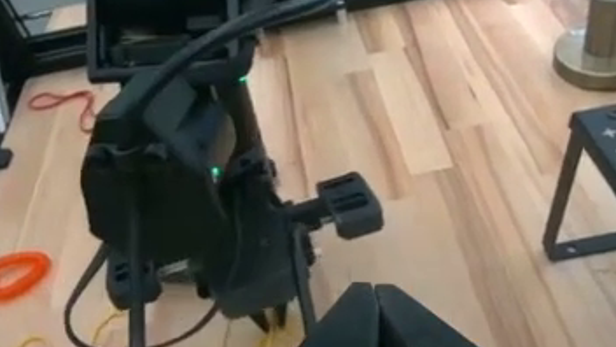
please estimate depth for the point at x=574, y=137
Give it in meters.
0.344m

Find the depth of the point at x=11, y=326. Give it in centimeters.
46.6cm

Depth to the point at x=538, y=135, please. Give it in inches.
20.7in

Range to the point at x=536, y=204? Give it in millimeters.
468mm

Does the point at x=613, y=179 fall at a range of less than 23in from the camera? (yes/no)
yes

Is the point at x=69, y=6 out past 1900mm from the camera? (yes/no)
no

